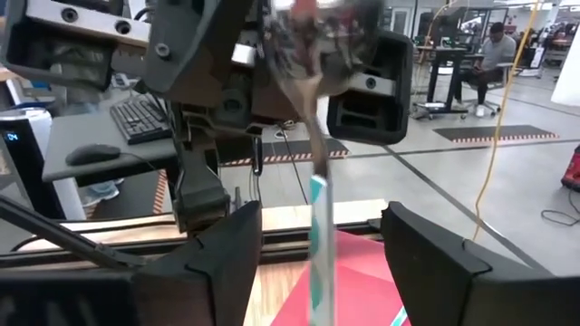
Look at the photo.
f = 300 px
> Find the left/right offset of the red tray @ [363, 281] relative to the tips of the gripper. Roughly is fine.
right by 4 inches
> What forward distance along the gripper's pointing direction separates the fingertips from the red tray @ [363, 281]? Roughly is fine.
~12 inches
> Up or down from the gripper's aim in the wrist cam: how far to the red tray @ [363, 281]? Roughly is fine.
down by 12 inches
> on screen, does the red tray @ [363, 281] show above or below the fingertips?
below
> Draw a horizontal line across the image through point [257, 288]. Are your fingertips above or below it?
above
